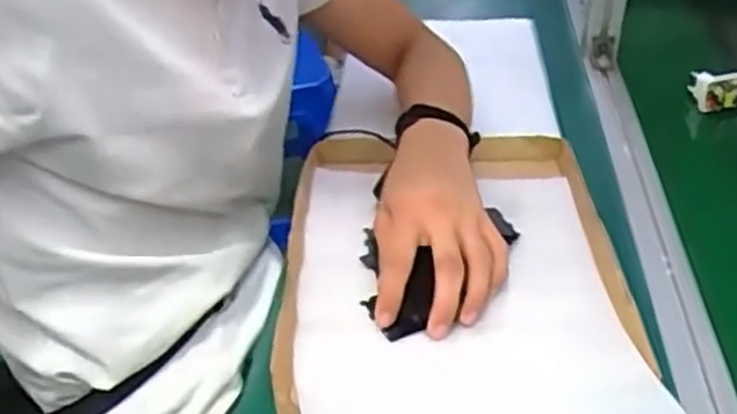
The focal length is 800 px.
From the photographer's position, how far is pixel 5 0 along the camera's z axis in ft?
1.574

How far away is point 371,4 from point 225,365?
389mm

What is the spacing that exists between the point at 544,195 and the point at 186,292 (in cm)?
32.7

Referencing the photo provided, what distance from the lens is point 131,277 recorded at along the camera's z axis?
66.2 cm

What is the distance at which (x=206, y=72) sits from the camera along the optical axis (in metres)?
0.648

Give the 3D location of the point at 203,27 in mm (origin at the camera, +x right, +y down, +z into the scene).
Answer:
(-129, -141, 638)

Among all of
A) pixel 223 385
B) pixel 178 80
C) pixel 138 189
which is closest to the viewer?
pixel 178 80

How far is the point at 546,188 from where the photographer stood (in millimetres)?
730

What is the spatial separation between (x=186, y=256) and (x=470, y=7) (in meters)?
0.773

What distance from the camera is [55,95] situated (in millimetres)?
532

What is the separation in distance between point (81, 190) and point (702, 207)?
0.641 meters

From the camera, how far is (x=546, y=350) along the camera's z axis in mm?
542

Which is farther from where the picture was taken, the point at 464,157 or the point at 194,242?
the point at 194,242

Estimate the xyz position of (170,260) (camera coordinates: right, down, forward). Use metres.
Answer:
(-0.166, 0.045, 0.677)

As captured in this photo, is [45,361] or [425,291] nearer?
[425,291]

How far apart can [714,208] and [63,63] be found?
666 millimetres

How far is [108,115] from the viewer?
1.918ft

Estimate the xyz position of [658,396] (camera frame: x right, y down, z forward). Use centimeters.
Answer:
(18.0, 11.7, 48.3)

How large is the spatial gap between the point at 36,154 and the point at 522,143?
44.6 cm

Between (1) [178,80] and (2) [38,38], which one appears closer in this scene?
(2) [38,38]

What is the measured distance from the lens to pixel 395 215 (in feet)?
2.068

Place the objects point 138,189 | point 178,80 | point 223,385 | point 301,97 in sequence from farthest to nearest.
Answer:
point 301,97
point 223,385
point 138,189
point 178,80

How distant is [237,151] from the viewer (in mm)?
656
